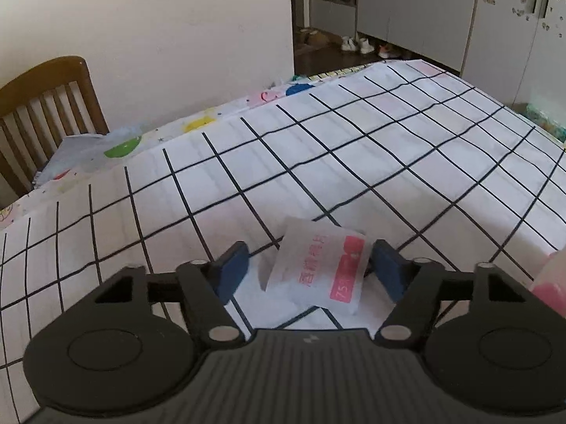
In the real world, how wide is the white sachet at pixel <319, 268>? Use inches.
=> ~1.9 in
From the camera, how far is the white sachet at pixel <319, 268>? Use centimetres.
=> ~15.3 cm
